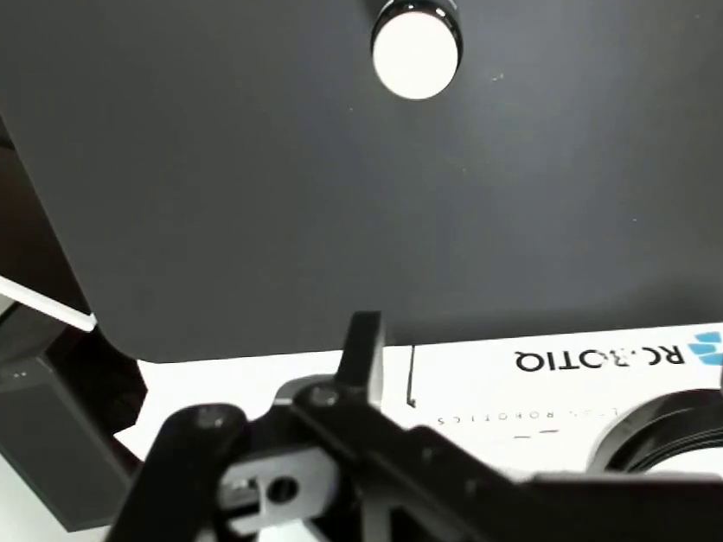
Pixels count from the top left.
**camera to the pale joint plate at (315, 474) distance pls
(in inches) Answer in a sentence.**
In camera coordinates, the pale joint plate at (315, 474) has a depth of 4.6 inches.

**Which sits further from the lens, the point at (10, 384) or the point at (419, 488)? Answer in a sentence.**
When the point at (419, 488) and the point at (10, 384) are compared by camera distance, the farther is the point at (10, 384).

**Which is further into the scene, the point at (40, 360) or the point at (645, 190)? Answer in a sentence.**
Out of the point at (40, 360) and the point at (645, 190), the one further from the camera is the point at (40, 360).

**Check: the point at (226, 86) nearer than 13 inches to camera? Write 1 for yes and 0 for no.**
0

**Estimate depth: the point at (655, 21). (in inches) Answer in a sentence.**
The distance between the lens and the point at (655, 21) is 18.9 inches.

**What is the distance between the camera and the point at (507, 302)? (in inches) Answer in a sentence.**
Seen from the camera, the point at (507, 302) lies at a depth of 25.0 inches.

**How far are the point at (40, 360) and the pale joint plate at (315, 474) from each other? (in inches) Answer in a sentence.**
The vector from the point at (40, 360) to the pale joint plate at (315, 474) has a length of 48.8 inches.

